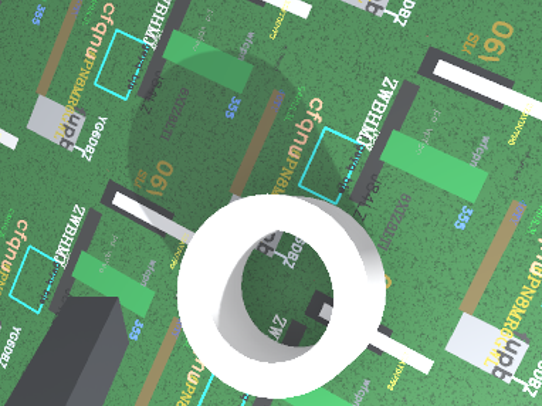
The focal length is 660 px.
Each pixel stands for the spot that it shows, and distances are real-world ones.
Measure the spot at pixel (288, 155) to the spot at pixel (131, 50), straight line. Roughly is fine.
135 millimetres
Find the depth of the spot at pixel (131, 50). Roughly is fine.
466 millimetres
Need depth of the spot at pixel (288, 155) from the camera. Roughly is fine.
424 millimetres
The spot at pixel (444, 71) is how far from the camera? Roughly is fine.
389 millimetres
